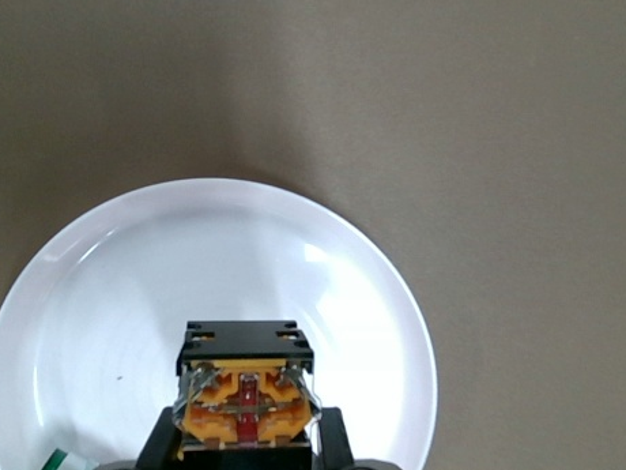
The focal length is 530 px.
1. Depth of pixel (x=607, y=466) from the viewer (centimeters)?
Estimated at 25.5 cm.
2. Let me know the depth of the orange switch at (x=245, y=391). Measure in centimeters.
Estimated at 13.3 cm.
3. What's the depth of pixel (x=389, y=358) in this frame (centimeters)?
Roughly 22.8 cm.
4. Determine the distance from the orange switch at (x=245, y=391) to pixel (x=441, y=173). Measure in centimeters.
Just about 13.7 cm.
